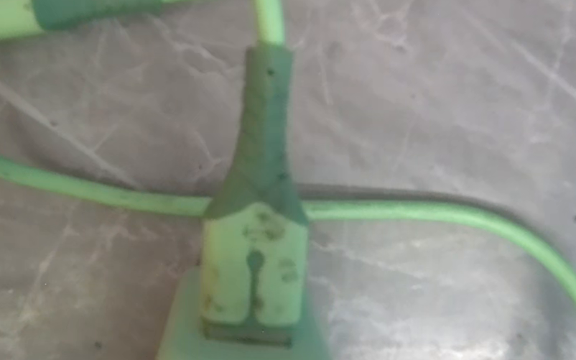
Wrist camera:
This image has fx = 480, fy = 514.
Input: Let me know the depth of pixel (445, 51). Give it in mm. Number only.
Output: 98
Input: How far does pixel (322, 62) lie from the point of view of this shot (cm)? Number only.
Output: 9.6
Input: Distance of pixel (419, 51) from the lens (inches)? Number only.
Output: 3.8
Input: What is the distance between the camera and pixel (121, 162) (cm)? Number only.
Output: 9.5
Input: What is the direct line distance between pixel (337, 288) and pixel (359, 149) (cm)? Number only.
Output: 2.8
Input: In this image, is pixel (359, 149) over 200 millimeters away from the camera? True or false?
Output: False.
